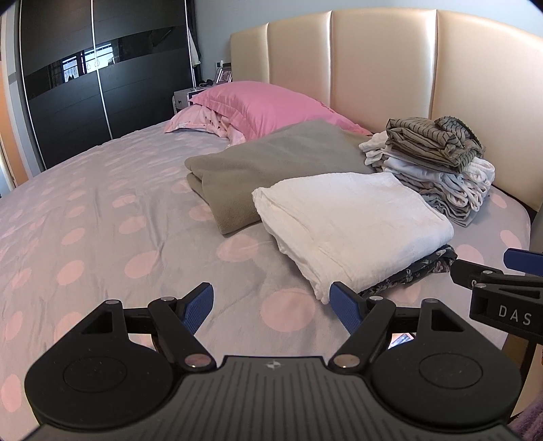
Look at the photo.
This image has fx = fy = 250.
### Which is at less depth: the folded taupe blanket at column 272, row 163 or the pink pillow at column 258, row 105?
The folded taupe blanket.

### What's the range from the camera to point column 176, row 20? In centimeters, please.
173.8 cm.

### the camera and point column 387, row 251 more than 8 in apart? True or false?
True.

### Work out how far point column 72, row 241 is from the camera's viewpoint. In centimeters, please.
47.2 cm.

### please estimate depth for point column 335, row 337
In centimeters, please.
28.8 cm.

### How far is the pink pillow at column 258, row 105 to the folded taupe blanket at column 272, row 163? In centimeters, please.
37.9 cm.

